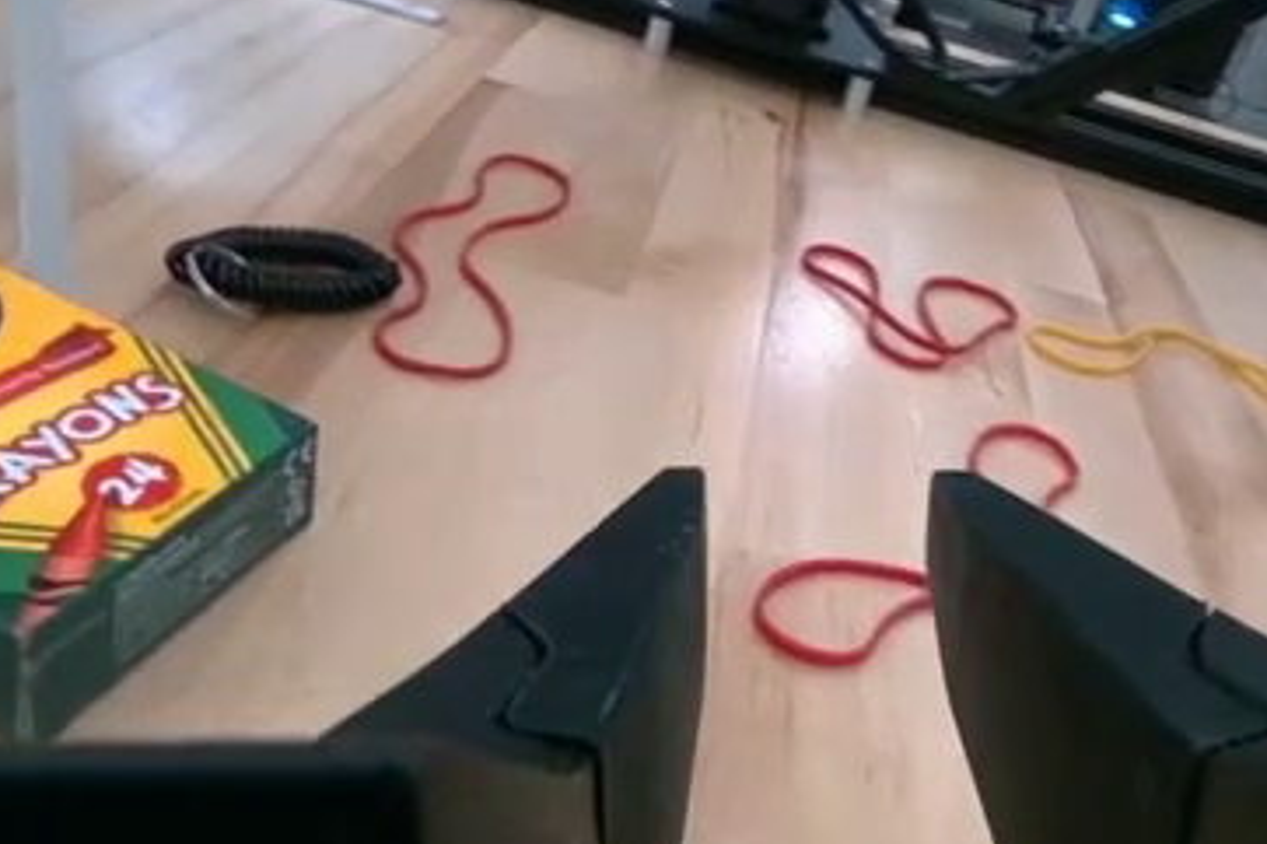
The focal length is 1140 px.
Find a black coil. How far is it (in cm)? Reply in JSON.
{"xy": [271, 267], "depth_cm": 30.8}
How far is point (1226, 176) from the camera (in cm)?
60.2
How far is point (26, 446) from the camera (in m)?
0.20
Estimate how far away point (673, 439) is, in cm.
30.6
